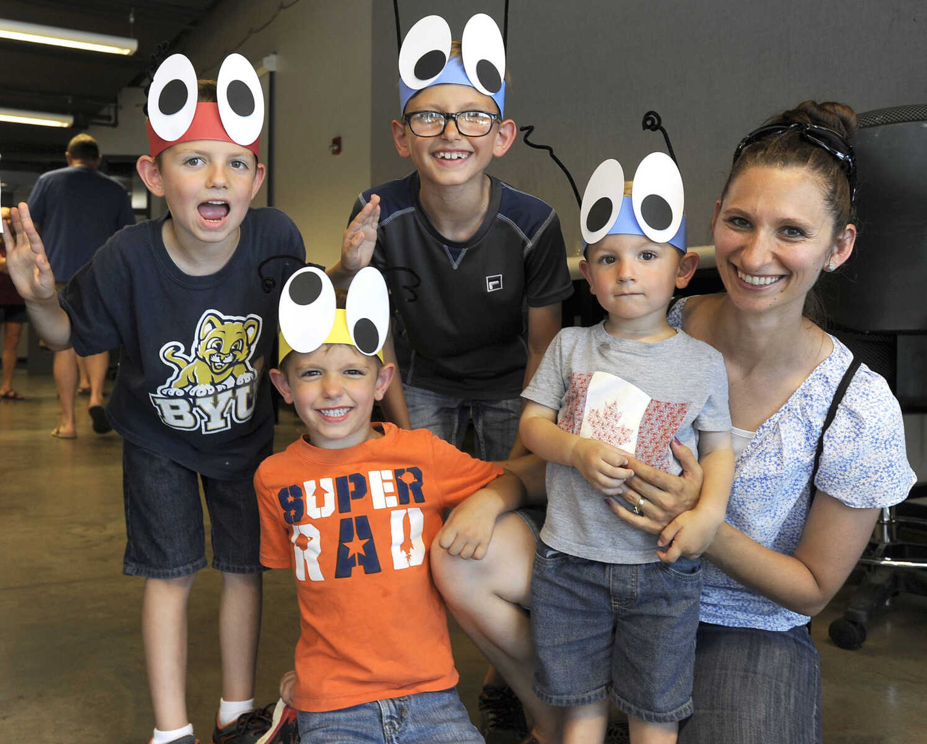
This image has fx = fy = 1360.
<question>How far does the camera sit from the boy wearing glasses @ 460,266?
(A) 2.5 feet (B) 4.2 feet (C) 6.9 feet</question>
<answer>C</answer>
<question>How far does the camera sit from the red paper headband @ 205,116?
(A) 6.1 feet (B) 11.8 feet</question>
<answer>A</answer>
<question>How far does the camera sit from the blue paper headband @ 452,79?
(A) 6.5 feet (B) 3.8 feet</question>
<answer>A</answer>
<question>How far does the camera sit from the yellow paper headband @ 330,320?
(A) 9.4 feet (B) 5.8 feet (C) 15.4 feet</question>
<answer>B</answer>
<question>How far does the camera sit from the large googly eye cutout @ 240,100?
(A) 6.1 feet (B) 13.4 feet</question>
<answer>A</answer>
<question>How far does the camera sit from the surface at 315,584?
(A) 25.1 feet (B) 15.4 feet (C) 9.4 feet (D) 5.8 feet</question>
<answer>D</answer>
